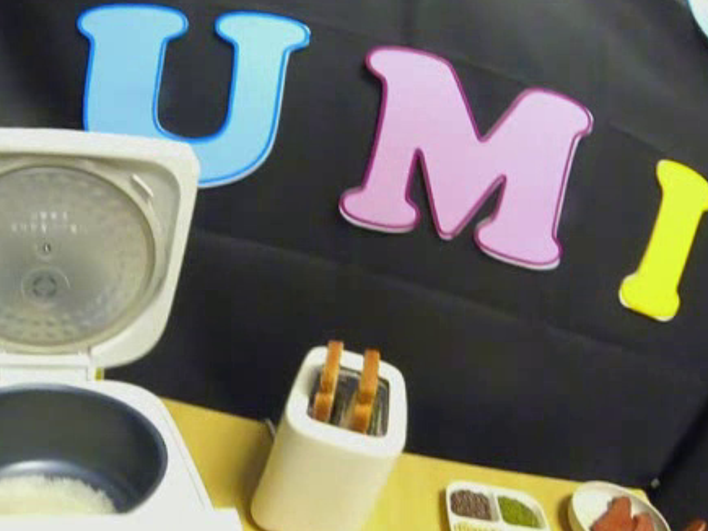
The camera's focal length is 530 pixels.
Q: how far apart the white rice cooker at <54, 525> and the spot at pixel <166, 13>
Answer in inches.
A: 28.6 in.
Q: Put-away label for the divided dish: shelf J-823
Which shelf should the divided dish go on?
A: Shelf J-823
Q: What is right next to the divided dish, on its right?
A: A round white bowl with reddish-brown food.
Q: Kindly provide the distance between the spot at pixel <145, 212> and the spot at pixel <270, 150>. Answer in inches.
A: 13.0 in.
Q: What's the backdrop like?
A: It's a black cloth or sheet with big colourful letters on it.
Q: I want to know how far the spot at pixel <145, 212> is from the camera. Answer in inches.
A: 15.7 in.
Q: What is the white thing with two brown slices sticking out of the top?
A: It's a toaster with two slices of toast in it.
